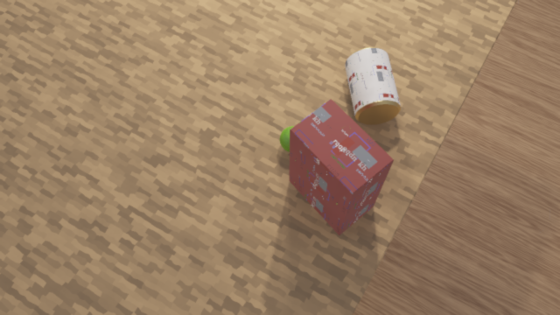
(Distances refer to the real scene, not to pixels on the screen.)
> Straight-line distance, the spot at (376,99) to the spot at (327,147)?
191 mm
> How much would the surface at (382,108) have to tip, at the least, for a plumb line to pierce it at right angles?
89 deg
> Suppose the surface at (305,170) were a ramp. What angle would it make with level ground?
90 deg
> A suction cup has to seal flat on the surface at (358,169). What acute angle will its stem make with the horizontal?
90 deg
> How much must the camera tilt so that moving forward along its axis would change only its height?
25 deg
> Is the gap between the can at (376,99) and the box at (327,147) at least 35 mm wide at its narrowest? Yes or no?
yes
